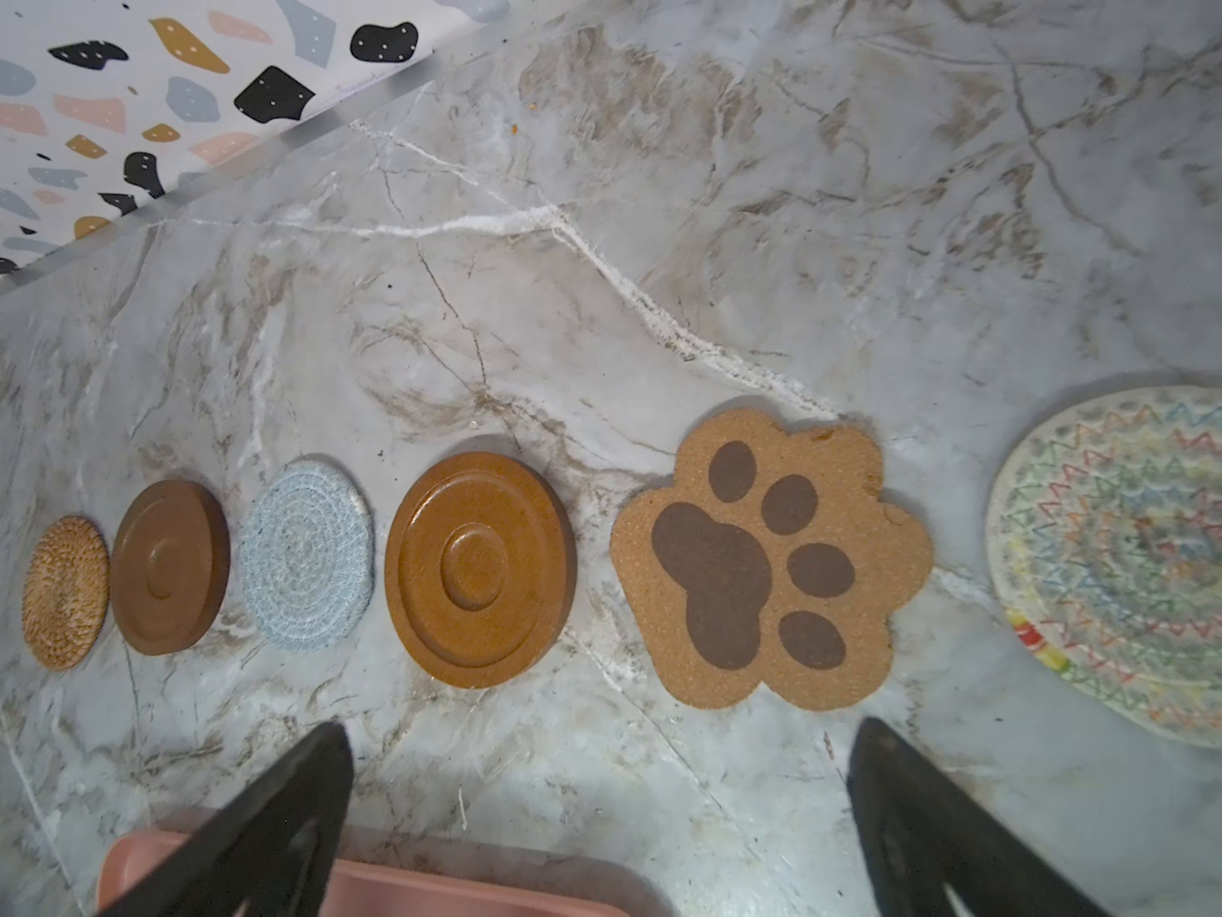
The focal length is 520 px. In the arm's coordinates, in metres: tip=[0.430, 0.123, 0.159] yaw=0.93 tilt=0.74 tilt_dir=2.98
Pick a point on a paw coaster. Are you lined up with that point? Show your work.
Paw coaster: at (770, 560)
Where the gripper would land, going straight down: (718, 638)
Error right in the picture: about 0.022 m
Error up in the picture: about 0.030 m
Picture right, in the arm's axes = (cos(yaw), sin(yaw)) = (cos(0.93), sin(0.93)) = (0.598, 0.802)
Picture up, in the arm's axes = (-sin(yaw), cos(yaw)) = (-0.802, 0.598)
Move = error right * picture right + error up * picture up = 0.022 * (0.598, 0.802) + 0.030 * (-0.802, 0.598) = (-0.011, 0.036) m
Target = tip + move = (0.430, 0.123) + (-0.011, 0.036) = (0.419, 0.159) m
Distance to move = sqrt((-0.011)^2 + 0.036^2) = 0.038 m
Lined up (within 0.02 m)? 0.038 >= 0.02, so no
